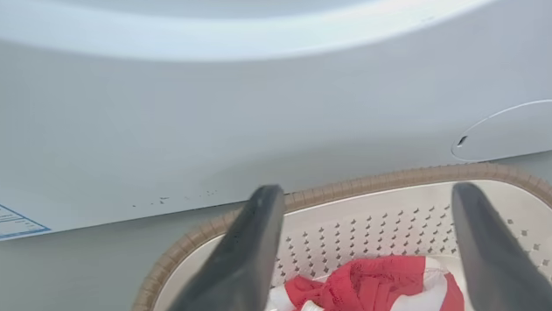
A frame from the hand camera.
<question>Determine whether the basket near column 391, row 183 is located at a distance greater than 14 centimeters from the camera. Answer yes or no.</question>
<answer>yes</answer>
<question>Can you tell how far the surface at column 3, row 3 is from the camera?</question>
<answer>around 23.3 centimeters</answer>
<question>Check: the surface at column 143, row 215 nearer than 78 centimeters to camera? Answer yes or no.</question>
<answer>yes</answer>
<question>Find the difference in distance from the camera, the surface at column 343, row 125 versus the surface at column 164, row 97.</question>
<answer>around 4.3 centimeters</answer>
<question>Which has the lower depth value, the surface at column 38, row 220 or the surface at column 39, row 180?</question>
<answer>the surface at column 39, row 180</answer>
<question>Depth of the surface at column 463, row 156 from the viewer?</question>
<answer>around 38.9 centimeters</answer>
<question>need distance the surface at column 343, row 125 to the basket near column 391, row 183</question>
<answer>around 5.9 centimeters</answer>
